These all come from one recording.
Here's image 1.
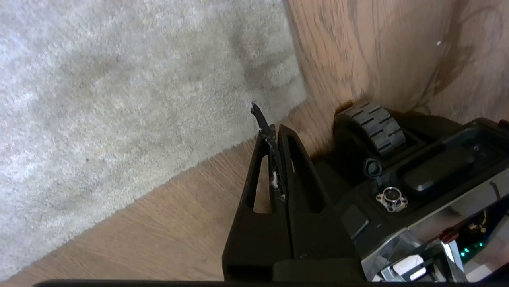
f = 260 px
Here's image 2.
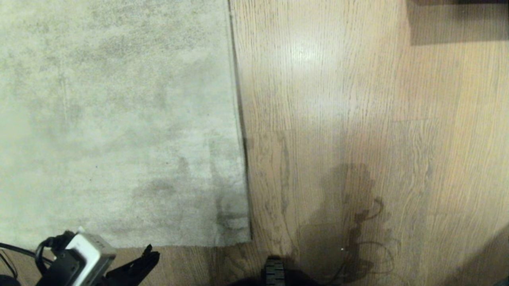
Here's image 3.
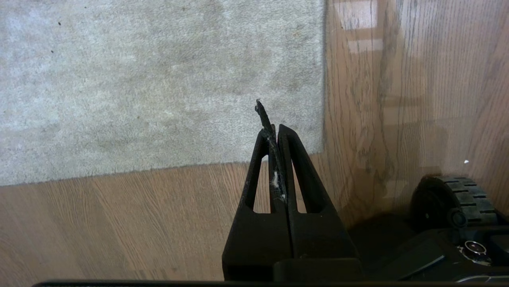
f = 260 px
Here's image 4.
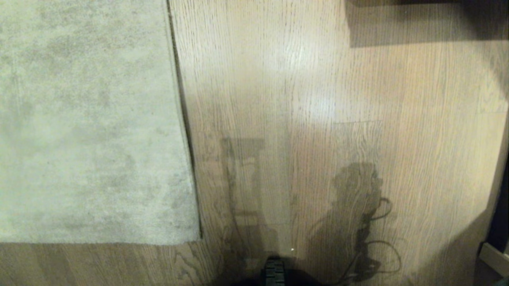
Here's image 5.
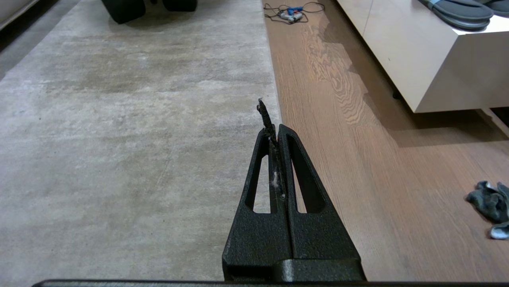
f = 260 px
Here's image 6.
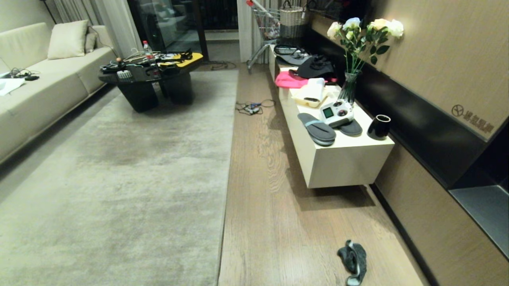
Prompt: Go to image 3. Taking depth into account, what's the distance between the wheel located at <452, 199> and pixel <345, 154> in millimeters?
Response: 190 mm

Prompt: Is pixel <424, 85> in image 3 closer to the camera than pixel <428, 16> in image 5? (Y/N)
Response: Y

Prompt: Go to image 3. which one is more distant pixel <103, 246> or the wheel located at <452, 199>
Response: pixel <103, 246>

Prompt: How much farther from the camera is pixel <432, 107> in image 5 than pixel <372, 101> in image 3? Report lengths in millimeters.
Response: 453 mm

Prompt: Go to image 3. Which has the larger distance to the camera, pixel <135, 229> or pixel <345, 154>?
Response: pixel <135, 229>

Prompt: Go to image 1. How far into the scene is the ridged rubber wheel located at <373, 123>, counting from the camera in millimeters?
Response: 413 mm

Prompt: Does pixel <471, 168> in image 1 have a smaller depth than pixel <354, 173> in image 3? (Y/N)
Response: Y

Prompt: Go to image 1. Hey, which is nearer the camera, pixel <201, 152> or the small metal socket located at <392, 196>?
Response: the small metal socket located at <392, 196>

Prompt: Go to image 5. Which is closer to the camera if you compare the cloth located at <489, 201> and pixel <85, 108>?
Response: the cloth located at <489, 201>

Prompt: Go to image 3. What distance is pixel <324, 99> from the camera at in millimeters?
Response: 461 mm

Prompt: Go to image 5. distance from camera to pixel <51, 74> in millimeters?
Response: 1360 mm

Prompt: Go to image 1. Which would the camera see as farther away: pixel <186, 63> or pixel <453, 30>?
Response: pixel <453, 30>

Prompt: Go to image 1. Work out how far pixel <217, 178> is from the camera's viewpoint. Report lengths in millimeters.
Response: 487 mm

